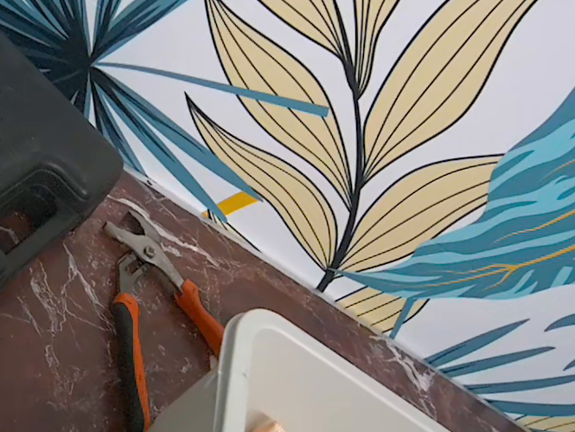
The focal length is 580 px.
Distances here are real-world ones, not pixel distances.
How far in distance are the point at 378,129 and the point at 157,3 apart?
0.23m

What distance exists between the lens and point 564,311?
2.501 feet

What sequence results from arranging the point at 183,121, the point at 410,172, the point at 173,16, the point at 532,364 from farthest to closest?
the point at 532,364
the point at 410,172
the point at 183,121
the point at 173,16

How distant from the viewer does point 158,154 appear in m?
0.60

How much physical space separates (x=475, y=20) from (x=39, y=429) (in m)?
0.45

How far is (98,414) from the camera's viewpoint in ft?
1.29

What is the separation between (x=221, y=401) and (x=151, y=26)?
1.149ft

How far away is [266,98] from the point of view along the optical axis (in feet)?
1.89

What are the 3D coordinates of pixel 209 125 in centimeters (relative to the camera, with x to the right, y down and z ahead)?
(-7.8, -8.3, 59.0)

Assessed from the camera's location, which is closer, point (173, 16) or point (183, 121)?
point (173, 16)

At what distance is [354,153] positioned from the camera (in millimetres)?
622

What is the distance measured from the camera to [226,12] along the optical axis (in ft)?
1.73

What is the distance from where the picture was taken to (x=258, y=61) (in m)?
0.56

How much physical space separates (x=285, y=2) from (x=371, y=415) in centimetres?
31.7

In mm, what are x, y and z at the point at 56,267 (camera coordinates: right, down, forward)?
(-180, 37, 438)

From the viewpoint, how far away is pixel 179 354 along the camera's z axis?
48.5 centimetres

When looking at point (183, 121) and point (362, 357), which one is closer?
point (183, 121)

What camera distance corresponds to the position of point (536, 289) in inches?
29.20

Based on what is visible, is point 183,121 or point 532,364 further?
point 532,364

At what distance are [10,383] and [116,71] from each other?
30.5cm

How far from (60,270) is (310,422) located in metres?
0.21

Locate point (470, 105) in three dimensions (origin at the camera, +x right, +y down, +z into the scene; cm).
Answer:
(14.4, -8.8, 60.2)

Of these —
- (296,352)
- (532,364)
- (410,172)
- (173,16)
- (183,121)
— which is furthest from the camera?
(532,364)
